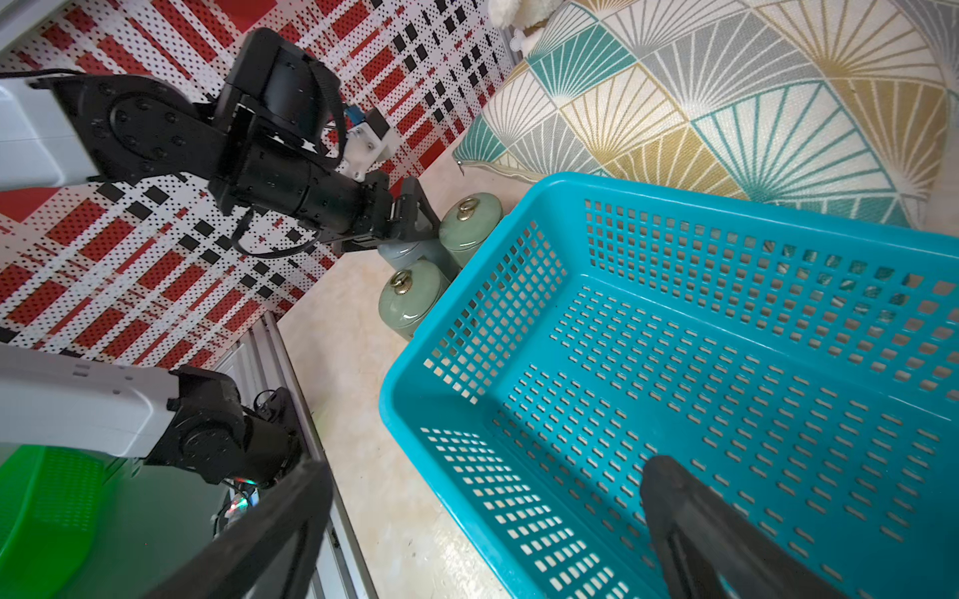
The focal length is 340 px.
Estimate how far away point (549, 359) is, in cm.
34.3
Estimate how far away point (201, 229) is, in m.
0.550
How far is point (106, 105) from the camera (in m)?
0.210
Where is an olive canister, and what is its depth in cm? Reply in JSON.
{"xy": [414, 288], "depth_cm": 35.2}
